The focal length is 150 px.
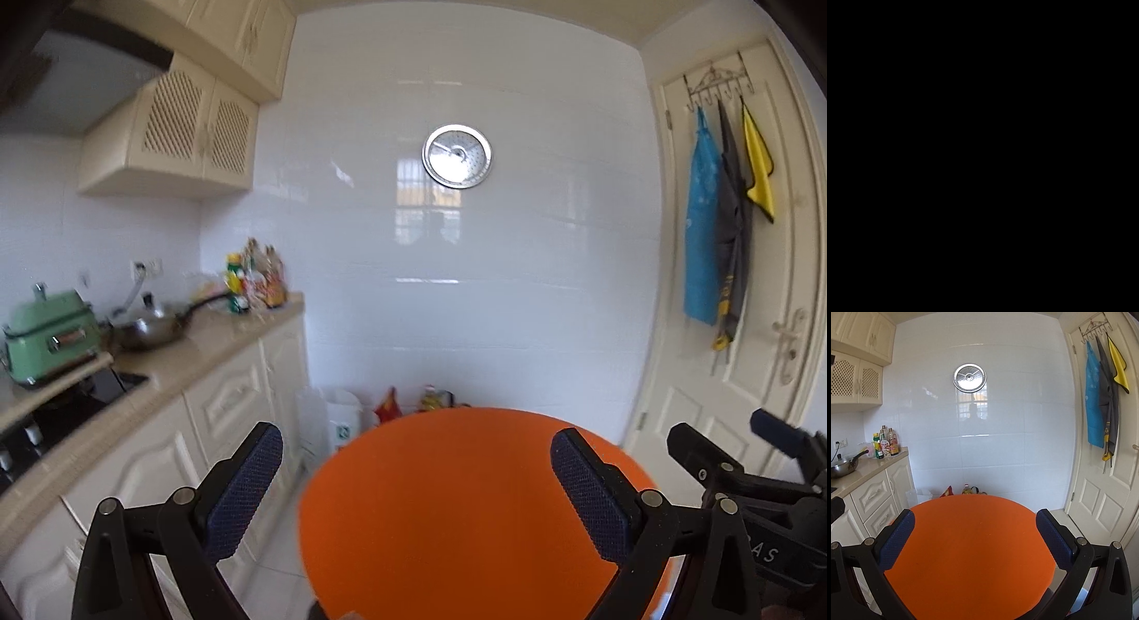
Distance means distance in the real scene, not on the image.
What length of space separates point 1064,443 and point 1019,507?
1.048 m

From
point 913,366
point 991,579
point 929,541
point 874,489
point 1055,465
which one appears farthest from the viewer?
point 1055,465

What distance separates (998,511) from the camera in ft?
1.683

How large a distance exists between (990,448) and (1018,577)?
1.078m

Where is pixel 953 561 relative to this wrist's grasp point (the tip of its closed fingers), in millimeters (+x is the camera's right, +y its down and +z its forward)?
(-64, 199, 171)

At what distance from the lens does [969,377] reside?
3.459 feet

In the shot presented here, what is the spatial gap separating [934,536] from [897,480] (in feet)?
2.825

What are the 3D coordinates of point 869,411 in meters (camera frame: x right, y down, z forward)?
(-1.139, -0.561, 1.050)

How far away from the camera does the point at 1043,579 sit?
24.0cm

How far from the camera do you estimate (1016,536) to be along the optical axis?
1.279 ft

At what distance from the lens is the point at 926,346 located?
36.24 inches

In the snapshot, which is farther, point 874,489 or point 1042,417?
point 1042,417

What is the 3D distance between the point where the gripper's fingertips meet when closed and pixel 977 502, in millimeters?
448

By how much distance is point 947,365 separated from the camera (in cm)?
100.8

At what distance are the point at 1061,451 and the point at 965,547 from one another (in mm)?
1290

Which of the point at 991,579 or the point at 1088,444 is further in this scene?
the point at 1088,444

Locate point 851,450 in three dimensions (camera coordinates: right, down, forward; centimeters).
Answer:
(-122.4, -15.4, 92.3)

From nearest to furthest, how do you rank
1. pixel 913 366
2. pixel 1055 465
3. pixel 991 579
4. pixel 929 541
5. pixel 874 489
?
1. pixel 991 579
2. pixel 929 541
3. pixel 874 489
4. pixel 913 366
5. pixel 1055 465

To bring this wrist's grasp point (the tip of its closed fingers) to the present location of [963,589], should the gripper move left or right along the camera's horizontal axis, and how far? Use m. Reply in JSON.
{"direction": "left", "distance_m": 0.031}

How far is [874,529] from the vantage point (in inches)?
26.07

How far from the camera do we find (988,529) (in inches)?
16.52

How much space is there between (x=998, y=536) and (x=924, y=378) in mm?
1283

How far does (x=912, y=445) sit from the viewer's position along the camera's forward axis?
1202 mm

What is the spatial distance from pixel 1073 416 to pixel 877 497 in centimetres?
178.3

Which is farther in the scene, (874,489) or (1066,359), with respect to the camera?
(1066,359)

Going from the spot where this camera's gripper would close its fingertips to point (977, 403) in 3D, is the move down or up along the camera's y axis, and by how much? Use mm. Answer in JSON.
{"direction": "up", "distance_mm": 553}

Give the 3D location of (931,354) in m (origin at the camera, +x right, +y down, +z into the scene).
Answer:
(-0.454, -0.999, 0.957)
